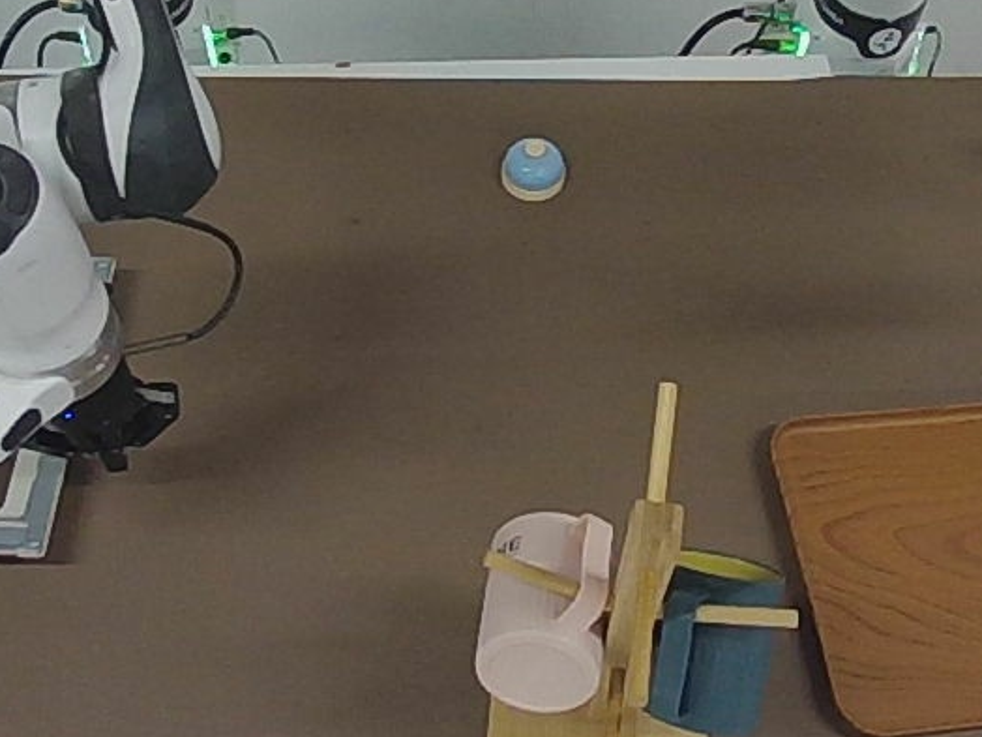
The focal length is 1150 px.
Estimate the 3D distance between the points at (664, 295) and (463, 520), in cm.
29.4
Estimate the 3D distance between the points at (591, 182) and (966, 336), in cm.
38.3
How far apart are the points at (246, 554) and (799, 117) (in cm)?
71.8
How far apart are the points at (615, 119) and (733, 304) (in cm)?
25.6
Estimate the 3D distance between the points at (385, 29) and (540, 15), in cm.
26.9
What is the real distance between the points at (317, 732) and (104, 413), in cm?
28.1
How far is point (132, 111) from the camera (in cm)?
70.4
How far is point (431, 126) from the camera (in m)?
1.20
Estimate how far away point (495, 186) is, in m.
1.16
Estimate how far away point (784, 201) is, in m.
1.15
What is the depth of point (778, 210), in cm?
114.6
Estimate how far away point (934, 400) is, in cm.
100.9
